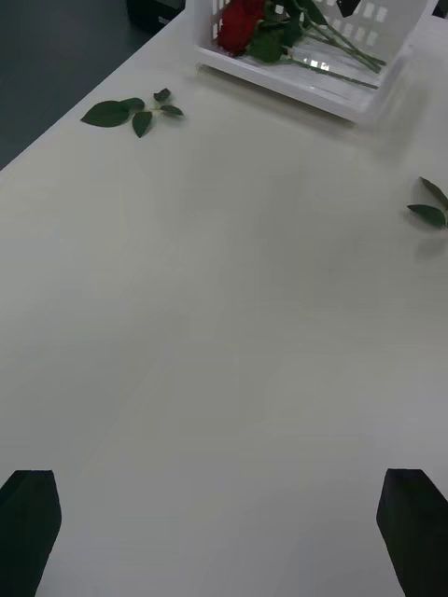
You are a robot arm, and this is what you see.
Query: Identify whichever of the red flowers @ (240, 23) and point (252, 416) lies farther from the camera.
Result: The red flowers @ (240, 23)
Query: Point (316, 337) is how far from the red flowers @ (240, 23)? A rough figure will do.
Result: About 57 cm
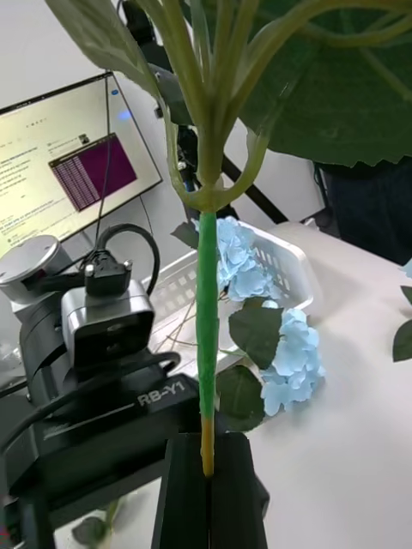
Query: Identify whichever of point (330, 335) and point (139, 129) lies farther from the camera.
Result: Point (139, 129)
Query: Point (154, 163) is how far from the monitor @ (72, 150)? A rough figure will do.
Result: About 50 cm
